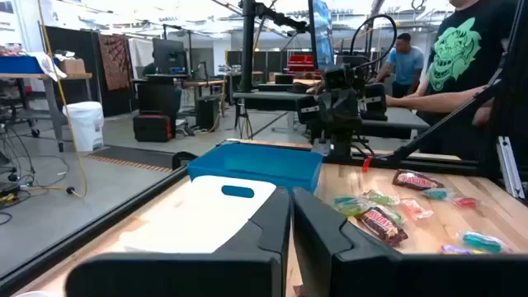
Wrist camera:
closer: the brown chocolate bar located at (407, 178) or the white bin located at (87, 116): the brown chocolate bar
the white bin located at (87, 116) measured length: 64.6 cm
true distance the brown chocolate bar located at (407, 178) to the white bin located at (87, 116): 396.5 cm
